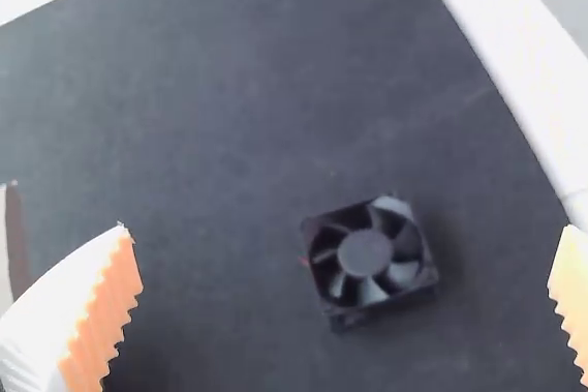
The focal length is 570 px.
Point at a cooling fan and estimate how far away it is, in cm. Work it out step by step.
Position in the image: (368, 251)
Opposite edges: (313, 278), (423, 238)
Apparent size = √((423 - 313)² + (278 - 238)²) = 117 px
Physical size ≈ 9.2 cm
Depth = focal length × physical size / apparent size = 570 × 9.2 / 117 = 44.8 cm
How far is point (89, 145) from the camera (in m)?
0.606
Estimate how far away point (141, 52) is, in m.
0.698
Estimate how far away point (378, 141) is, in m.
0.549
